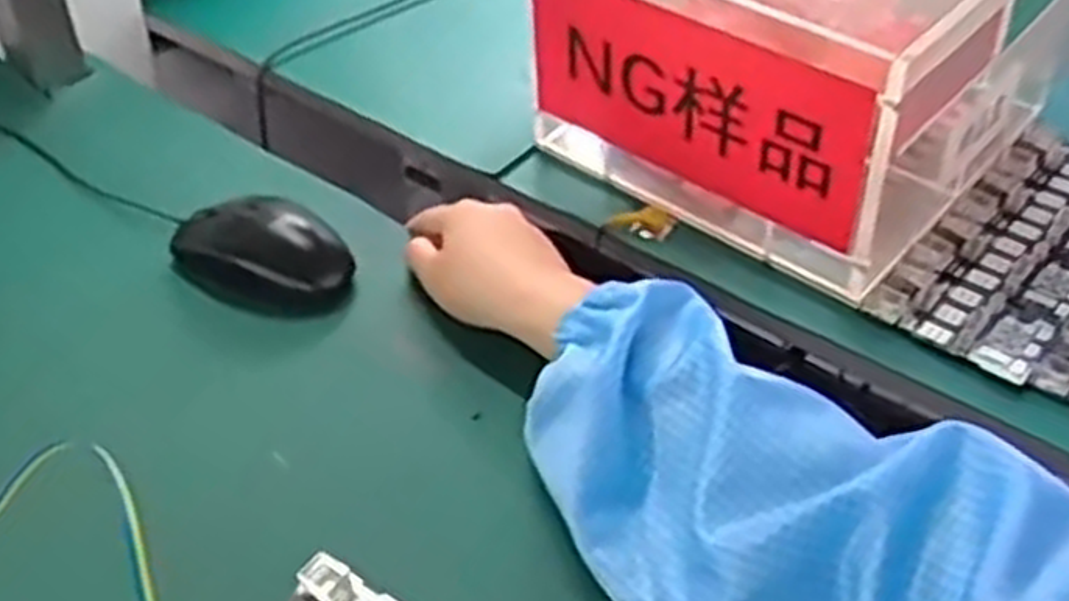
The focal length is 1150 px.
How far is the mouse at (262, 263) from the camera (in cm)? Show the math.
Endpoints: (172, 236), (354, 281)
Physical span ≈ 10.8 cm
Span in pixels = √((354 - 172)² + (281 - 236)²) = 187 px
Distance from the camera = focal length × physical span / span in pixels = 1150 × 10.8 / 187 = 66.4 cm
